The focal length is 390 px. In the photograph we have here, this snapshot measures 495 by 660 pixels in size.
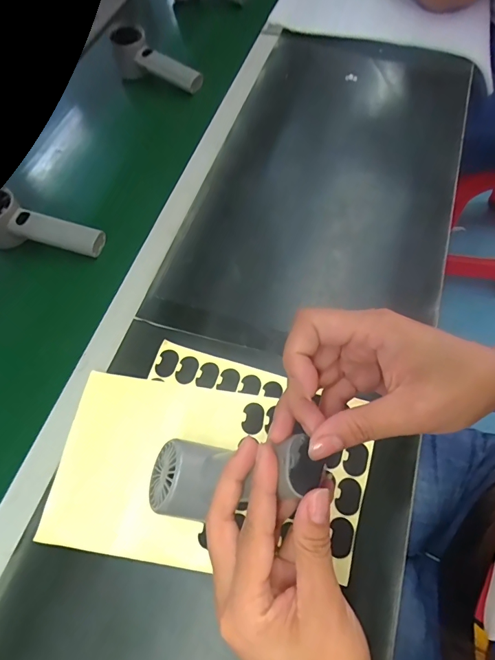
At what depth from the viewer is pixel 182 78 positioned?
1.915 ft

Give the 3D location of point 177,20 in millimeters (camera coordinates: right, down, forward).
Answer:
(-137, -602, 767)

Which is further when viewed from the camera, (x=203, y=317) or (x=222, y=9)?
(x=222, y=9)

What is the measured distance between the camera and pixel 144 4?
2.571 feet

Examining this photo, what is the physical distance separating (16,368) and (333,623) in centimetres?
40.4

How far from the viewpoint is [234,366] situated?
39.4 cm

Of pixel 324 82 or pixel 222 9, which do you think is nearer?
pixel 324 82

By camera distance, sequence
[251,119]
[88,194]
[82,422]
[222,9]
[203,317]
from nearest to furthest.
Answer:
[82,422] < [203,317] < [251,119] < [222,9] < [88,194]

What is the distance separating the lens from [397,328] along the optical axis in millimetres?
193

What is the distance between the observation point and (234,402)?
0.376 m

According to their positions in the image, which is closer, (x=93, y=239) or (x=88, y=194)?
(x=93, y=239)

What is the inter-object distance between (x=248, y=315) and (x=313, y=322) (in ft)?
0.748

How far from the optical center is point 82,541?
0.326 meters

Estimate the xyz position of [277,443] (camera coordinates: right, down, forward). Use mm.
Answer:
(17, 63, 219)

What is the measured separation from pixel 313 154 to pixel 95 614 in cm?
58.9

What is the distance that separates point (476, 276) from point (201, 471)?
1156mm

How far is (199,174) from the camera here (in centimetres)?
52.1

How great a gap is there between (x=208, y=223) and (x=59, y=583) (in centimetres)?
38.1

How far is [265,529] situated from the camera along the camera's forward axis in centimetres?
19.6

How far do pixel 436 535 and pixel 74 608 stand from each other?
0.355 metres

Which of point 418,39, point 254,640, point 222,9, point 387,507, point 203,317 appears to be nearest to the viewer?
point 254,640

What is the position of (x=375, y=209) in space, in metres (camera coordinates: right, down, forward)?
(0.154, -0.145, 0.474)

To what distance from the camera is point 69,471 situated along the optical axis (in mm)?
347
